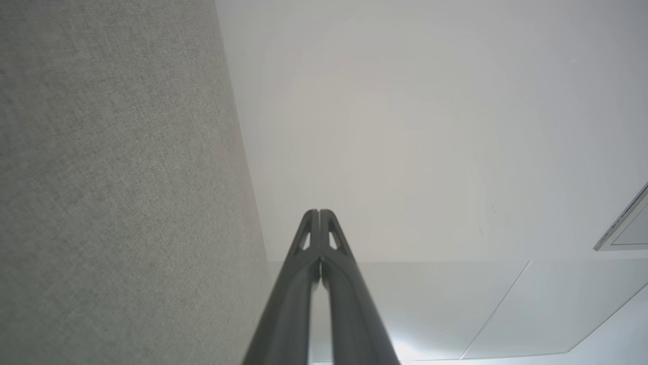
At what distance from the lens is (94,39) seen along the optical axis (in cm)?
13.6

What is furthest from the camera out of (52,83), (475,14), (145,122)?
(475,14)

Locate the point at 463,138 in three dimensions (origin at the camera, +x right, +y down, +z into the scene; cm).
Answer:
(29.5, -11.8, 52.1)

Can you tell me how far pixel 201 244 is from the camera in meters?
0.255

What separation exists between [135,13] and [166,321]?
236mm

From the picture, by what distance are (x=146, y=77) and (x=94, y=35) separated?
0.042 m

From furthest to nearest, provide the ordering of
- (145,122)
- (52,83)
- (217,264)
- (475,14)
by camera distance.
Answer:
(475,14)
(217,264)
(145,122)
(52,83)

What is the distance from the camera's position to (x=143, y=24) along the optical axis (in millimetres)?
172

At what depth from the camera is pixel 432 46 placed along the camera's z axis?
442 mm

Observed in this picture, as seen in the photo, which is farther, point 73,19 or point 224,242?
point 224,242

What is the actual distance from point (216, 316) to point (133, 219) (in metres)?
0.175

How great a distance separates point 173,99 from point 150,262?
0.446 ft

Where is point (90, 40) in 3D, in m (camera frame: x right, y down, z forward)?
(-0.134, -0.088, 0.133)

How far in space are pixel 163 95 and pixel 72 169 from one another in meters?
0.096

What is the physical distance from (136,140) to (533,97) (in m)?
0.635

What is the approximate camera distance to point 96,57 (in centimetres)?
13.7

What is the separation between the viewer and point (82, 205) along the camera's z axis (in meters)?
0.132

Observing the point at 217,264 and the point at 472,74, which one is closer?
the point at 217,264

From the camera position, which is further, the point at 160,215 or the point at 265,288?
the point at 265,288

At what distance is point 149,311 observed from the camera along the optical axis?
181 millimetres

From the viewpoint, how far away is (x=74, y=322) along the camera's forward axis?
0.418 feet

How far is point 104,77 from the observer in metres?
0.143

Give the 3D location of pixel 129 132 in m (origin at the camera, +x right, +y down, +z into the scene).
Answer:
(-0.131, -0.042, 0.163)
